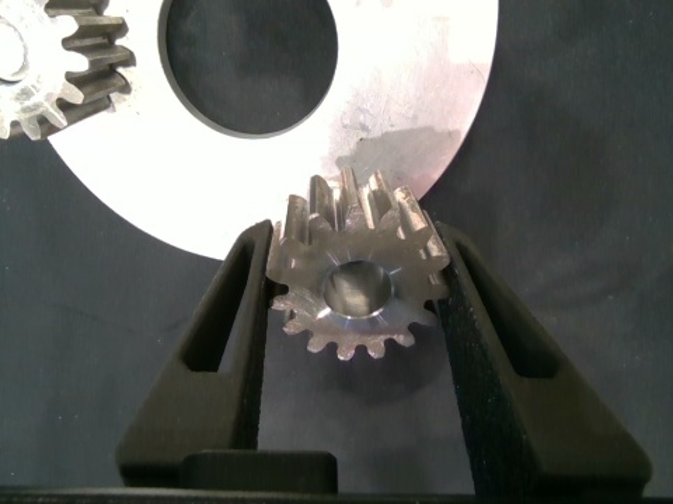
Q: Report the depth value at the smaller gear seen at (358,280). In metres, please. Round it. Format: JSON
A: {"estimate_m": 0.11}
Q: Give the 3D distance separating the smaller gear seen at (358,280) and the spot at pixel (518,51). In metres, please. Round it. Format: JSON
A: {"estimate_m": 0.09}
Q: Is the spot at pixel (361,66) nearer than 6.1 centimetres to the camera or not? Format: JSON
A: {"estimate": false}
